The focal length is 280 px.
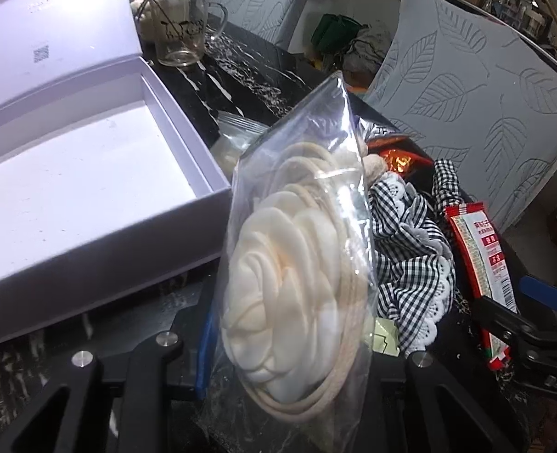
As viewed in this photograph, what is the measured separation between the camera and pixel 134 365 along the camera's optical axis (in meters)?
0.063

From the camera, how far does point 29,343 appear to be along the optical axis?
114 mm

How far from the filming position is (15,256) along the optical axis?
0.140m

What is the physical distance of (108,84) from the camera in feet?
0.751

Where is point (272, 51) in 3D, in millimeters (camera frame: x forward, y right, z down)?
(417, -4, -299)

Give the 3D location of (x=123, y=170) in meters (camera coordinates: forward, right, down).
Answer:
(0.204, -0.127, -0.046)

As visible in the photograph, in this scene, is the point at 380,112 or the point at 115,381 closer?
the point at 115,381

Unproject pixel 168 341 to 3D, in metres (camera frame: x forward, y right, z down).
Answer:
(0.075, -0.032, 0.035)

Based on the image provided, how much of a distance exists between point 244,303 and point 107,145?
0.228 metres

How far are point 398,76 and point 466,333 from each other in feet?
1.672

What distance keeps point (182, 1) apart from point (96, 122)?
19.4 cm

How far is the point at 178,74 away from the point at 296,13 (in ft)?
1.023

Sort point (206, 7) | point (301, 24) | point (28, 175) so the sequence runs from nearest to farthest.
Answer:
point (28, 175)
point (206, 7)
point (301, 24)

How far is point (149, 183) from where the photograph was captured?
20.1 centimetres

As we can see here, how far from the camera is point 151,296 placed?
0.154 metres

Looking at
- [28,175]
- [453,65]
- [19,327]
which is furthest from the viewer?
[453,65]

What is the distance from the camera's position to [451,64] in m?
0.403

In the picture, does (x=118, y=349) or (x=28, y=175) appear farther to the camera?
(x=28, y=175)

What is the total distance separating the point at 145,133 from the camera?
0.235 meters

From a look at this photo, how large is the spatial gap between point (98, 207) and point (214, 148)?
0.100 metres

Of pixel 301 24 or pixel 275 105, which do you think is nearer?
pixel 275 105

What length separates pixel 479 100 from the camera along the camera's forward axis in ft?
1.267

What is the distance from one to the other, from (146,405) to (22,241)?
7.61 inches
